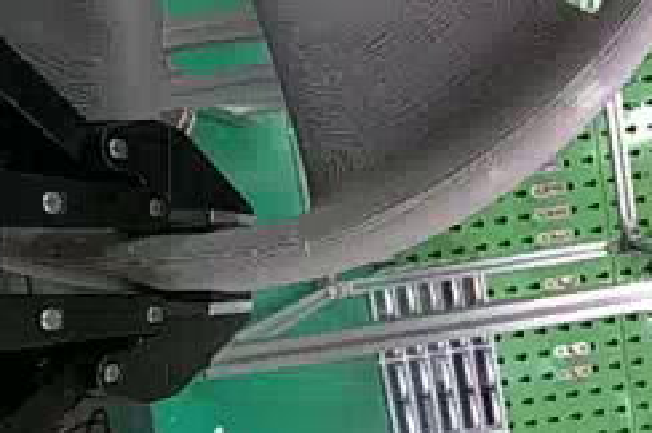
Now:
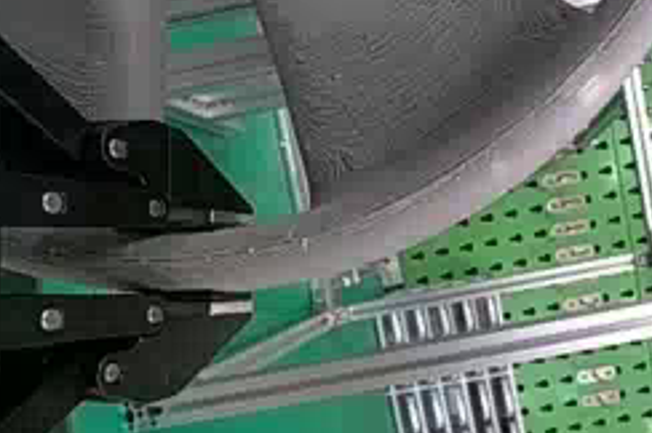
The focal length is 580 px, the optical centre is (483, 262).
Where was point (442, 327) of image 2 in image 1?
[430, 302]
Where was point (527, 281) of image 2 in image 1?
[510, 263]
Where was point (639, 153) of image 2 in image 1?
[616, 146]
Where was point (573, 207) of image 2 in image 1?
[555, 193]
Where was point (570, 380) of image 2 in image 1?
[547, 355]
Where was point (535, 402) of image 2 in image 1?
[515, 373]
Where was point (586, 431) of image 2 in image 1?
[560, 402]
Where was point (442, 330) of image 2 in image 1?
[430, 305]
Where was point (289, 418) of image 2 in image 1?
[299, 379]
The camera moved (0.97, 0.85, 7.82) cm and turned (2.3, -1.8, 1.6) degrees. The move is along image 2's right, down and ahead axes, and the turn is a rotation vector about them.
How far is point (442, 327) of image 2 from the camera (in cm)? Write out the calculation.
Same point in image 1: (430, 302)
Lens distortion: small
Corrected for the turn = (430, 302) rotated by (-2.3, 1.8, -1.6) degrees = (450, 327)
Parallax in x = 450 − 442 = 8 px, too small to triangulate
Estimated depth ≈ 101.2 cm
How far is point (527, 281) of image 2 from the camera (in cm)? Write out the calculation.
Same point in image 1: (510, 263)
Lens distortion: small
Corrected for the turn = (510, 263) rotated by (-2.3, 1.8, -1.6) degrees = (529, 285)
Parallax in y = 285 − 281 = 4 px, too small to triangulate
Estimated depth ≈ 71.9 cm
